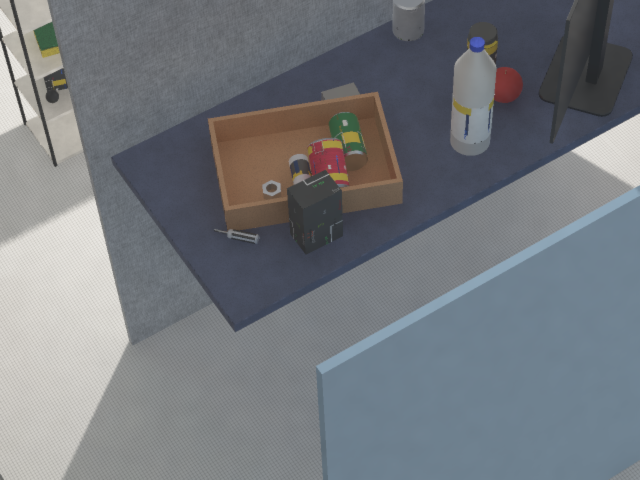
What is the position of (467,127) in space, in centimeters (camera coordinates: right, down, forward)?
(31.7, -24.2, 330.1)

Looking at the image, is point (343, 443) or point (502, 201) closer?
point (343, 443)

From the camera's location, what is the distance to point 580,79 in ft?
11.432

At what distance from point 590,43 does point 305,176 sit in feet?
2.287

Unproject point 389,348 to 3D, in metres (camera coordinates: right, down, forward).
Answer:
(0.125, 0.195, 2.759)

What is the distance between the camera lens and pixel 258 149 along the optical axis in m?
3.400

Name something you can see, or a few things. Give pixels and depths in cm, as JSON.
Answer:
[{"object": "bottle", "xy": [473, 100], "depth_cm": 322.9}, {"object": "nut", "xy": [271, 186], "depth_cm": 332.2}]

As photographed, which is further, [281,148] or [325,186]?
[281,148]

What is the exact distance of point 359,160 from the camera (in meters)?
3.325

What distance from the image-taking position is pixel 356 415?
287.3cm

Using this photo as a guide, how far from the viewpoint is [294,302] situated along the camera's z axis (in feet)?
14.107

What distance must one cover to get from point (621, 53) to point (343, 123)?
68.8cm

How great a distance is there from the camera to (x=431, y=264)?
14.315ft

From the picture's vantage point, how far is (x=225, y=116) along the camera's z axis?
336.5 centimetres

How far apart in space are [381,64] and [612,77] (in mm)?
526

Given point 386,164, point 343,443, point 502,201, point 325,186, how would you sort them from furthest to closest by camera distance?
point 502,201 → point 386,164 → point 325,186 → point 343,443

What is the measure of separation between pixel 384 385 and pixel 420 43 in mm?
1037

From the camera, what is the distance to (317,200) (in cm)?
311.3
